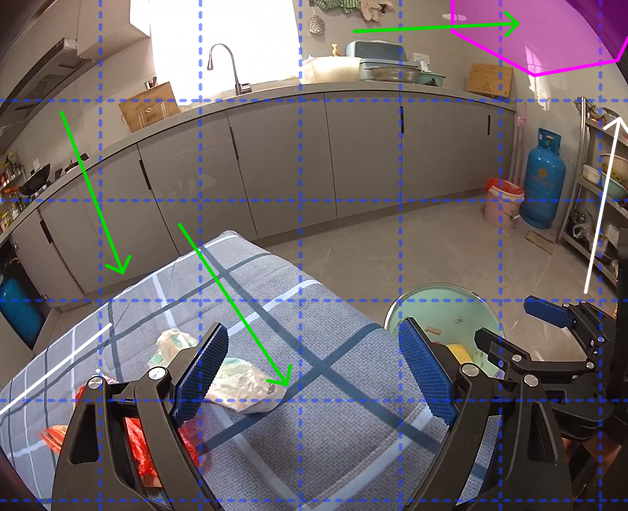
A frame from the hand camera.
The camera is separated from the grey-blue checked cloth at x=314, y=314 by 0.270 m.
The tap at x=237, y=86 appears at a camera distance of 1.084 m.
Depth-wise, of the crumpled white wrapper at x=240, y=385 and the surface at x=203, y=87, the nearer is the crumpled white wrapper at x=240, y=385.
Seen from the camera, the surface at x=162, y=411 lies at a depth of 0.049 m.
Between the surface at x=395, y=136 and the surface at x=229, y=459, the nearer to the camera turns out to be the surface at x=229, y=459.
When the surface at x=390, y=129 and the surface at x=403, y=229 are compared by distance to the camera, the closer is the surface at x=390, y=129.
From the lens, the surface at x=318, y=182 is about 1.131 m away.
